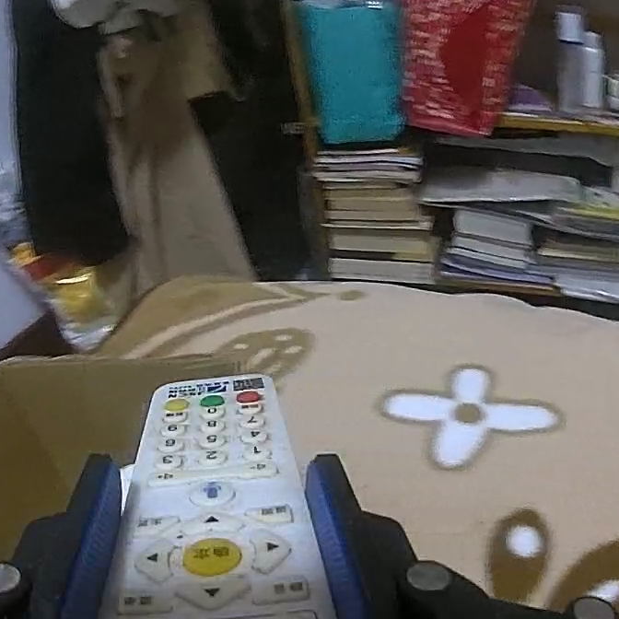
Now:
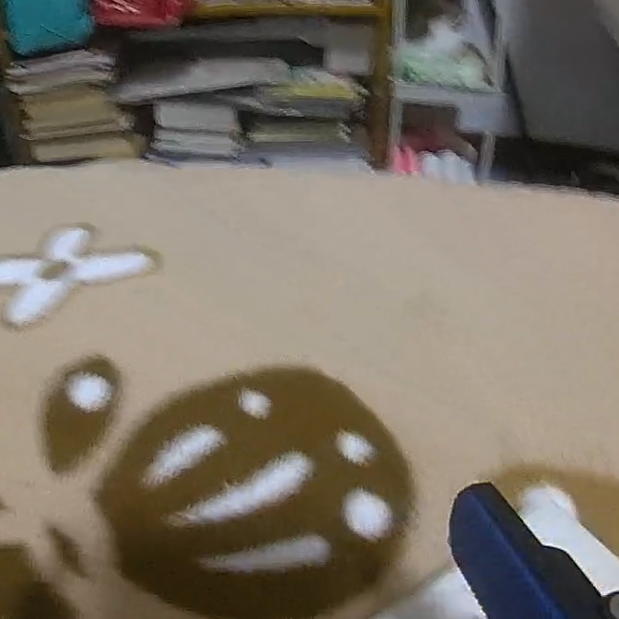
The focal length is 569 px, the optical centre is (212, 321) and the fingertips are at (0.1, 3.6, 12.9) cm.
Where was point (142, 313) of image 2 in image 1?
[556, 471]
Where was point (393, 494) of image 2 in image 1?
out of view
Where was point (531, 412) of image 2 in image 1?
out of view
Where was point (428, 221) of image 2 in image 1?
out of view
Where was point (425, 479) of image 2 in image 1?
out of view
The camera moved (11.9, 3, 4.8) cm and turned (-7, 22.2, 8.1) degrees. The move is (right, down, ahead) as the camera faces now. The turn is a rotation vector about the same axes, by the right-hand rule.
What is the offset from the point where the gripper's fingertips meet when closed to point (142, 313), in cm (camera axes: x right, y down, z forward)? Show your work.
Match in image 1: (556, 471)
Lens distortion: too large to triangulate
Estimated depth ~ 28.5 cm
Right of the camera = (x - centre x) * depth / focal length = (142 - 212) * 28.5 / 569 = -3.5 cm
Down from the camera = (y - centre y) * depth / focal length = (313 - 321) * 28.5 / 569 = -0.4 cm
From the fingertips = (right, down, depth) - fingertips = (-3.5, -0.4, 28.5) - (0.1, 3.6, 12.9) = (-3.6, -4.0, 15.6) cm
Between the fingers? no
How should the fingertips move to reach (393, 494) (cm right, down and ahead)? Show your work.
Match in image 1: out of view, so can't triangulate
Estimated depth ~ 20.2 cm
Right of the camera ~ 6.9 cm
Down from the camera ~ 6.6 cm
From the fingertips = (right, down, depth) - fingertips = (6.9, 6.6, 20.2) - (0.1, 3.6, 12.9) = (6.8, 3.0, 7.3) cm
Between the fingers? no
